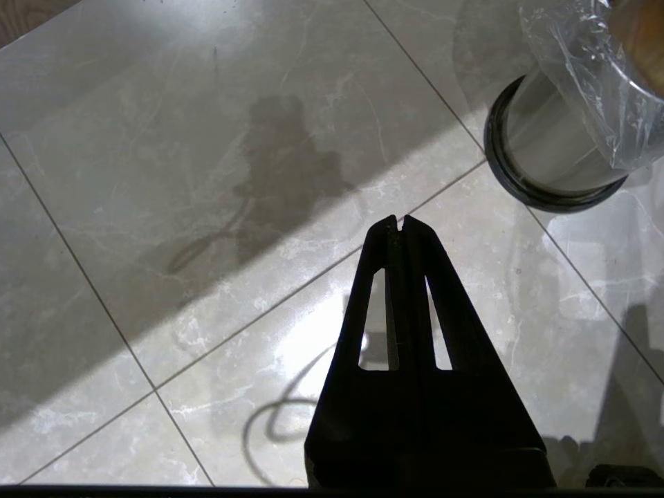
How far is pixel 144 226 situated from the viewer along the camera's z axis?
2.293ft

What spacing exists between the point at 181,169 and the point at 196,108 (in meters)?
0.104

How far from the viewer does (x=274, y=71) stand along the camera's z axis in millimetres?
743

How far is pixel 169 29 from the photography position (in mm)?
765

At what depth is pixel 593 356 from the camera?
62.8 centimetres

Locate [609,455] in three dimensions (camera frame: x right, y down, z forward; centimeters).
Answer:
(39.1, 29.2, 60.1)

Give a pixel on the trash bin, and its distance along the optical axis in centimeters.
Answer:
(555, 144), 54.4 centimeters

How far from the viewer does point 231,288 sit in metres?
0.674

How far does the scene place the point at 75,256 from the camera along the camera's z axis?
69.9 cm

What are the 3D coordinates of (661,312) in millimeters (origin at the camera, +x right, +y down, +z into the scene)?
(490, 94, 633)

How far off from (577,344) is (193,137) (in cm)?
66.4

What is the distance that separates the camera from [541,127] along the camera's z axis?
0.551 meters

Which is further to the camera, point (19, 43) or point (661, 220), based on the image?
point (19, 43)

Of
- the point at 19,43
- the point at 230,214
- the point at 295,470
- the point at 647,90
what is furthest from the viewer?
the point at 19,43

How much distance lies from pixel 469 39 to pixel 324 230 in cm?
40.3

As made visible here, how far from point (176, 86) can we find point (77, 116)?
162 millimetres

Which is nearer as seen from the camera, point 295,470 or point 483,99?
point 295,470

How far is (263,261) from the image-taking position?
0.681 m
